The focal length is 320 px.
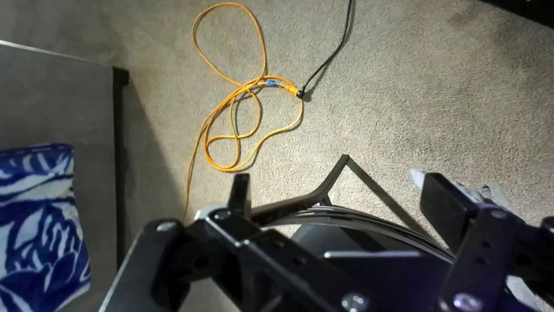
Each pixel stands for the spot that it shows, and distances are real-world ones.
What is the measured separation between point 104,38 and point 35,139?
0.73 m

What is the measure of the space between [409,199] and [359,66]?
53.6cm

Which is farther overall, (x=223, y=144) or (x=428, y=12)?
(x=223, y=144)

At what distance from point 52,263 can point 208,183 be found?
2.153 feet

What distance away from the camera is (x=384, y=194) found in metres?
1.23

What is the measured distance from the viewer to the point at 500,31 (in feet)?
3.37

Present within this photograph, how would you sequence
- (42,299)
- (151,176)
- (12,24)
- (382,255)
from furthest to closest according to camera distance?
(12,24) > (151,176) > (42,299) > (382,255)

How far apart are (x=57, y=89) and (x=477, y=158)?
152.5 cm

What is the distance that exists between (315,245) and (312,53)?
0.75m

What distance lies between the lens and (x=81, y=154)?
128.0cm

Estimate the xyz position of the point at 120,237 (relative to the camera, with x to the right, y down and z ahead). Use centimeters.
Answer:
(-85.5, 43.5, 171.9)

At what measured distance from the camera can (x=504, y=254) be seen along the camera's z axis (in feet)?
0.29

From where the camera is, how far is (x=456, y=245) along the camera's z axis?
0.428ft

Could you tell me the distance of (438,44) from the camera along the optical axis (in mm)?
1093

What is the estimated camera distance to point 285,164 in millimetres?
1346

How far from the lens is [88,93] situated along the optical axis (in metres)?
1.32

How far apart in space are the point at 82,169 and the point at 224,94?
65.8 centimetres

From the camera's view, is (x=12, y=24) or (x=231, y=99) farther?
(x=12, y=24)

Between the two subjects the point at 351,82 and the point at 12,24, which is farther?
the point at 12,24

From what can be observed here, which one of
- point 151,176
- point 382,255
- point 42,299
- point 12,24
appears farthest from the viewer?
point 12,24

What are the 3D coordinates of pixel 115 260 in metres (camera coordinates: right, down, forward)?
(-0.787, 0.499, 1.527)

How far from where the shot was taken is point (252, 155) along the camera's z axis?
1.39m

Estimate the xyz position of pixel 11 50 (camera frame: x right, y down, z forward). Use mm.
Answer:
(-849, -338, 1008)
